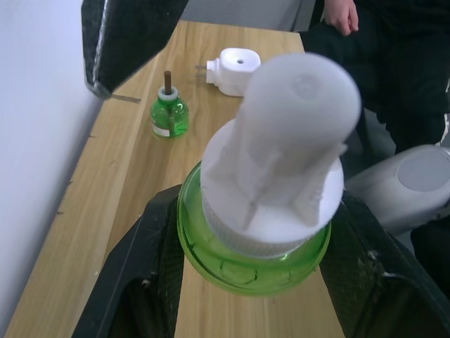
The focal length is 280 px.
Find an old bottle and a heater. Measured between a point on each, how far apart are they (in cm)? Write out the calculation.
Old bottle: at (168, 115), depth: about 30.2 cm
Heater: at (234, 70), depth: about 34.6 cm
Difference in the image plane: about 9.8 cm
Depth difference = 34.6 - 30.2 = 4.4 cm
Distance = sqrt(difference in the image plane^2 + depth difference^2) = sqrt(9.8^2 + 4.4^2) = 10.7 cm
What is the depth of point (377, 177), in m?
0.363
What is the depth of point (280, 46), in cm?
45.5
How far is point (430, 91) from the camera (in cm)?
82.1
